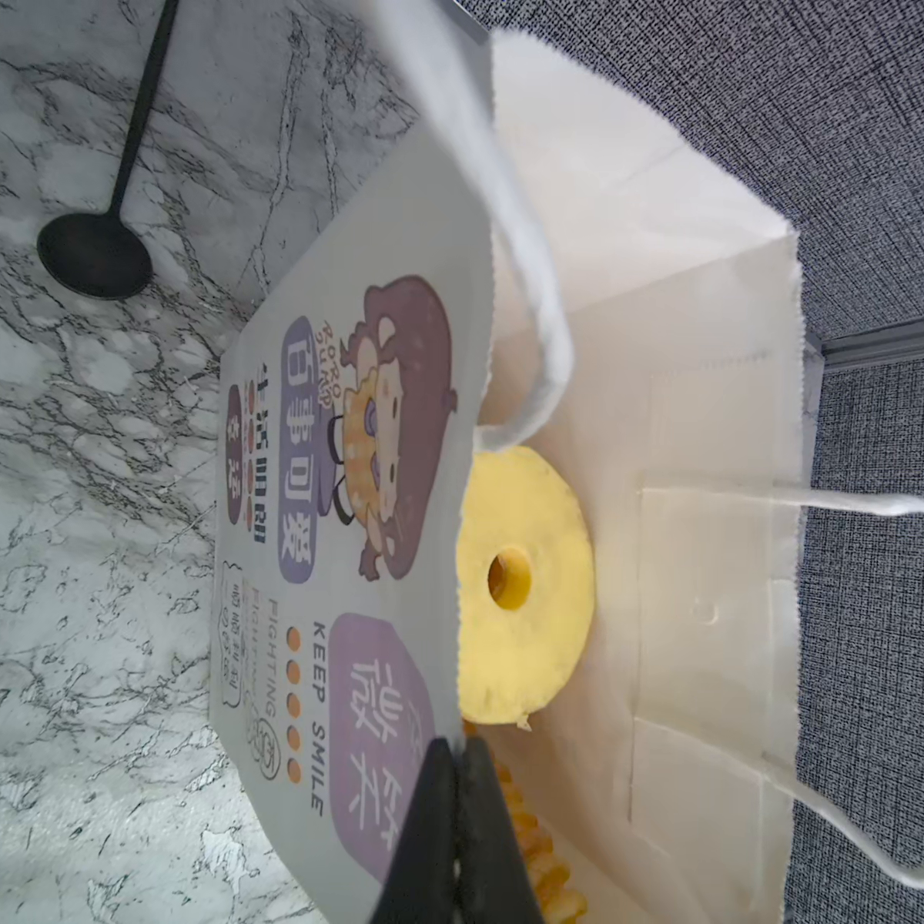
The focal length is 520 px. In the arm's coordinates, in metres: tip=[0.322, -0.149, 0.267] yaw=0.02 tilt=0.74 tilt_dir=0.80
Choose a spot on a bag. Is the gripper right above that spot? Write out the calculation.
Bag: at (713, 320)
Spot straight below the gripper: (346, 693)
Error right in the picture: about 0.093 m
Error up in the picture: about 0.094 m
Picture right, in the arm's axes = (cos(yaw), sin(yaw)) = (cos(0.02), sin(0.02)) = (1.000, 0.020)
Picture up, in the arm's axes = (-sin(yaw), cos(yaw)) = (-0.020, 1.000)
Move = error right * picture right + error up * picture up = 0.093 * (1.000, 0.020) + 0.094 * (-0.020, 1.000) = (0.091, 0.096) m
New position = tip + move = (0.322, -0.149) + (0.091, 0.096) = (0.413, -0.053) m
Distance to move = sqrt(0.091^2 + 0.096^2) = 0.132 m
Lined up (within 0.02 m)? 0.132 >= 0.02, so no
